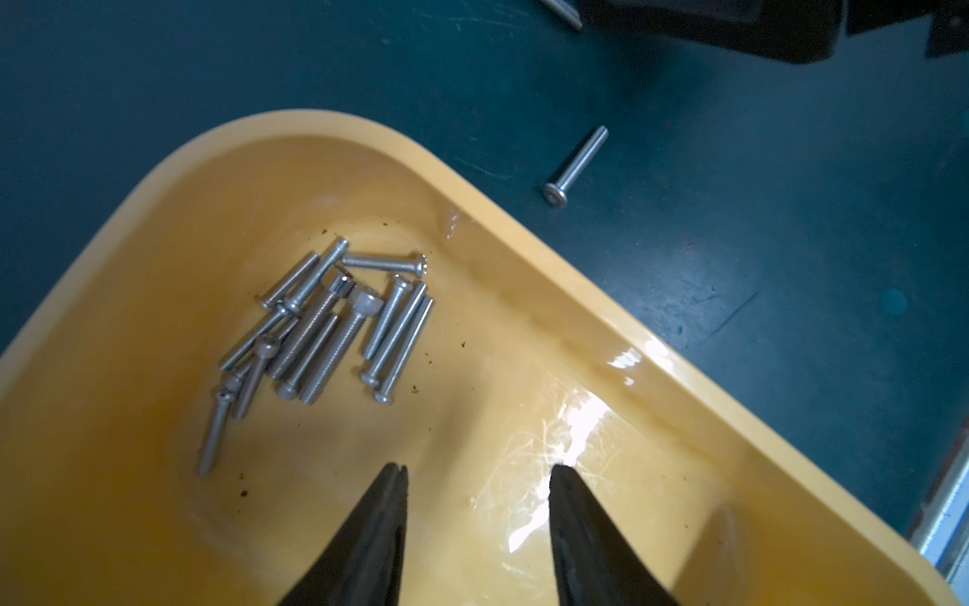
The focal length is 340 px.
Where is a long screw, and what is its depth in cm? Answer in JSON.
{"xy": [368, 375], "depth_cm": 13.2}
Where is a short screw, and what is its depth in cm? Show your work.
Location: (368, 261)
Endpoints: (346, 253), (427, 267)
Apparent size = √((427 − 346)² + (267 − 253)²) = 82 px
Physical size ≈ 3.2 cm
Distance = focal length × physical size / apparent size = 340 × 3.2 / 82 = 13.3 cm
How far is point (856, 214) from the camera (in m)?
0.150
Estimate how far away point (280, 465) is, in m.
0.133
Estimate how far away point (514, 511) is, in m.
0.138
